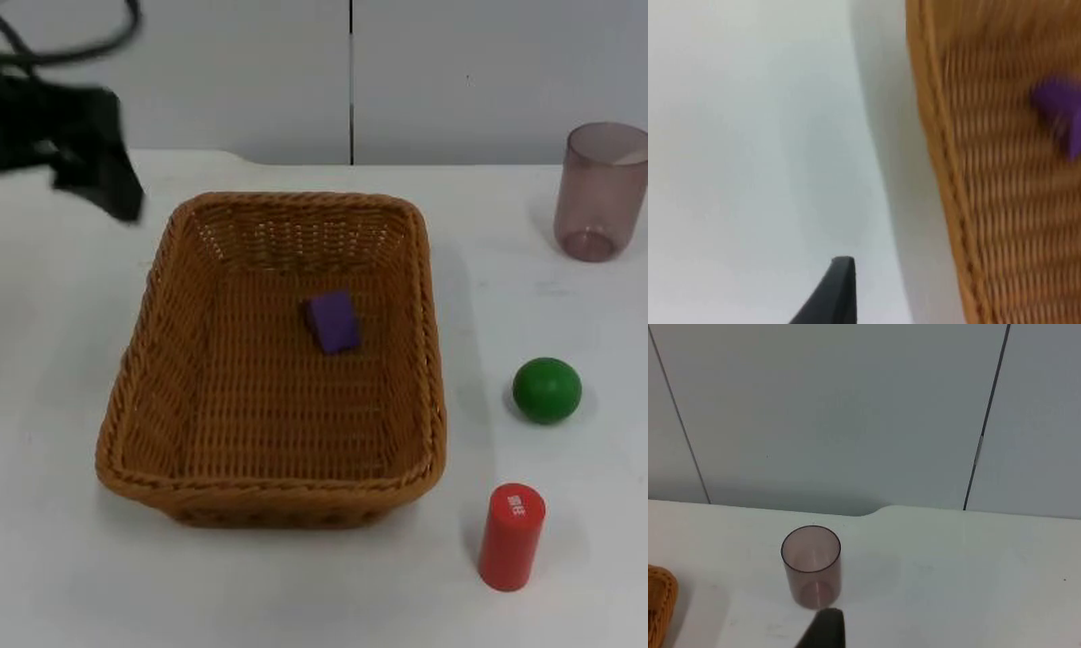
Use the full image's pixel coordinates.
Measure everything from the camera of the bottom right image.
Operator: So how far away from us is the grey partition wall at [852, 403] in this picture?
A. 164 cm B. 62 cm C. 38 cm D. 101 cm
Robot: B. 62 cm
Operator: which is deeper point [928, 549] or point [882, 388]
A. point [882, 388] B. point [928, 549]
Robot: B. point [928, 549]
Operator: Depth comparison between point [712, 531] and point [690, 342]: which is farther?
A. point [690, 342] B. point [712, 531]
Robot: B. point [712, 531]
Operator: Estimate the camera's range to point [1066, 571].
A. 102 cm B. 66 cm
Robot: B. 66 cm
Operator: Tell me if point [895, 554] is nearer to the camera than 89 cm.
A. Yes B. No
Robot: A. Yes
